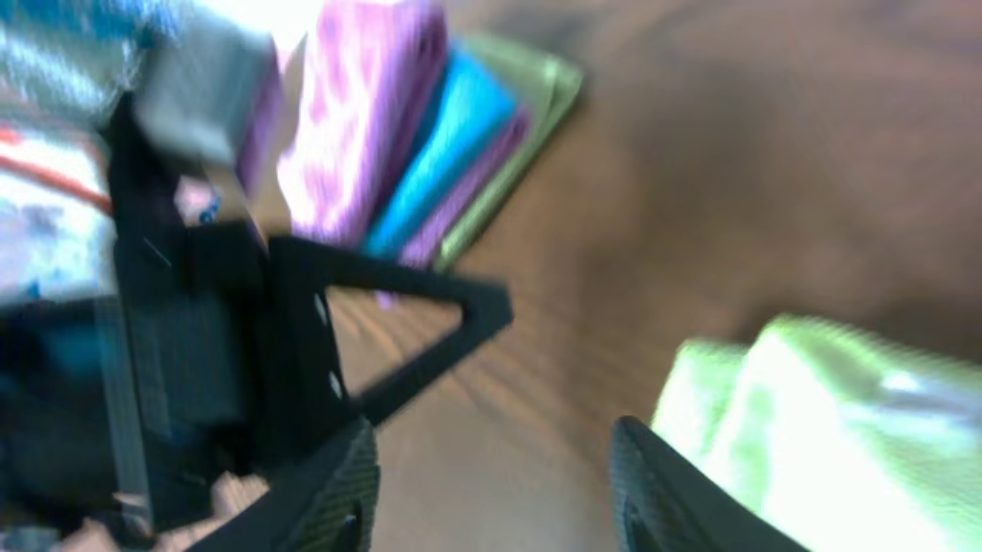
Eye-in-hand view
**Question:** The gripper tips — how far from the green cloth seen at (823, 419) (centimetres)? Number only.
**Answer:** 10.9

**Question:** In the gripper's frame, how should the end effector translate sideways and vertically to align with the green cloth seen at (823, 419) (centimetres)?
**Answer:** right: 9.7 / down: 2.7

